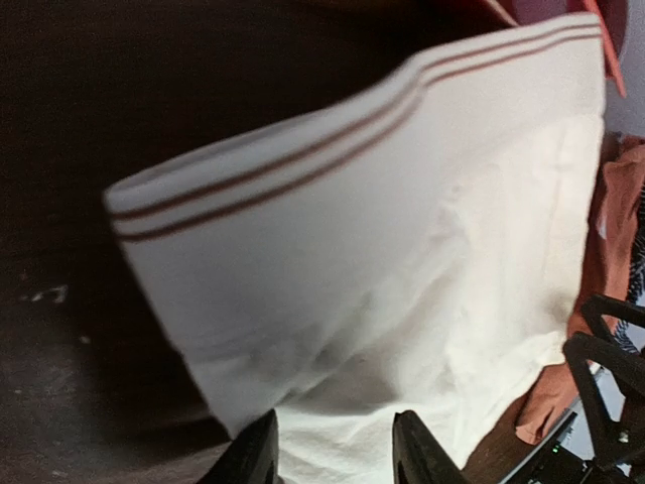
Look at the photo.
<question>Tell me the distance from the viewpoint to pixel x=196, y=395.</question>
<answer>Depth: 82 mm.</answer>
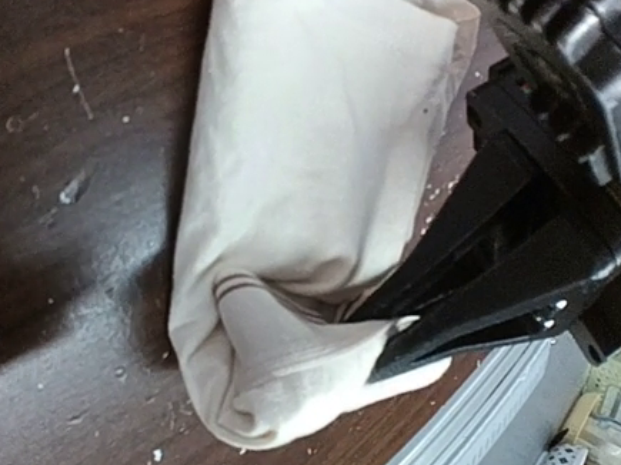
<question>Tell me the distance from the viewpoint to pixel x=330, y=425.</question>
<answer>Depth: 208 mm.</answer>
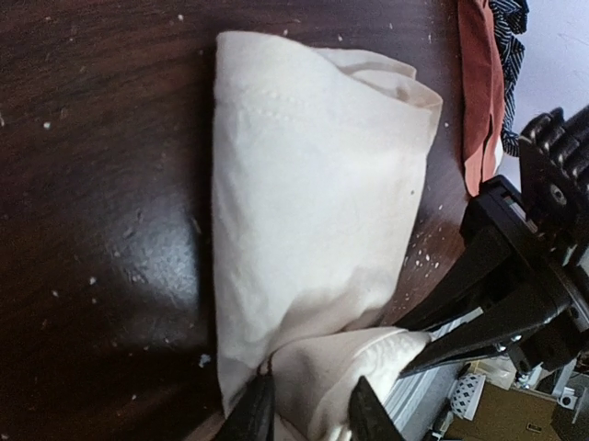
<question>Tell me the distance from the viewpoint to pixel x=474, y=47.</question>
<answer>Depth: 215 mm.</answer>
